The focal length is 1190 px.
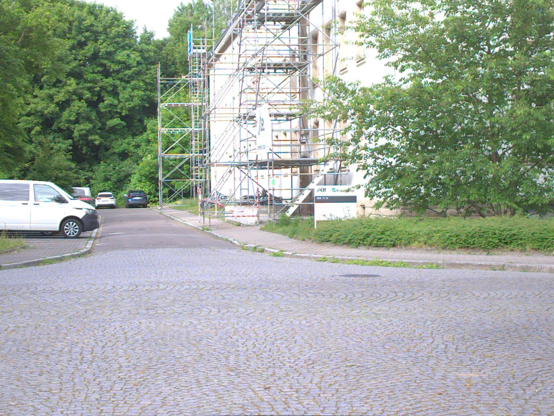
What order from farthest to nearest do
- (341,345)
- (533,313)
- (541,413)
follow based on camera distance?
1. (533,313)
2. (341,345)
3. (541,413)

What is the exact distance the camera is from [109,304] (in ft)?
51.6

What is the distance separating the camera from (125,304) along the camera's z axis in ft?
51.6

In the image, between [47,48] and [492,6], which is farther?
[47,48]

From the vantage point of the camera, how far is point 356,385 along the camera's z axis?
9.27 metres

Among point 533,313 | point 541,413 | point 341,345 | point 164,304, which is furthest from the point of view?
point 164,304

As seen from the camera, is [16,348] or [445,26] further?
[445,26]

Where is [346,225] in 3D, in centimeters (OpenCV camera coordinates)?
(179, 44, 3051)

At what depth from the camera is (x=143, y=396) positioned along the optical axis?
8.80m

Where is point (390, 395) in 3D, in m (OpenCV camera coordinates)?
(0.84, 1.37, 8.77)

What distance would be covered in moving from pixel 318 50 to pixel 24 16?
27.7m

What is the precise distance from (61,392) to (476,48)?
72.2ft

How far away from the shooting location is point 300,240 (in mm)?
33379

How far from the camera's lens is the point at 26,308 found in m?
15.3

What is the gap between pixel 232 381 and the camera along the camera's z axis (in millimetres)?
9447

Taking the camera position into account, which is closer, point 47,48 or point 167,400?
point 167,400

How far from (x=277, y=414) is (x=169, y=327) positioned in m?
5.15

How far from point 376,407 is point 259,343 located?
11.5 ft

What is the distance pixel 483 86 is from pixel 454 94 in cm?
111

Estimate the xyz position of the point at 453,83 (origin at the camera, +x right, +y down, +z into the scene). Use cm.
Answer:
(450, -315, 3027)

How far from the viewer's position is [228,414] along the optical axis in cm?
808

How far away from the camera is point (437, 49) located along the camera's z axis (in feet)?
97.6

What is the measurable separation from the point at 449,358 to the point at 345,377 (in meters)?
1.58
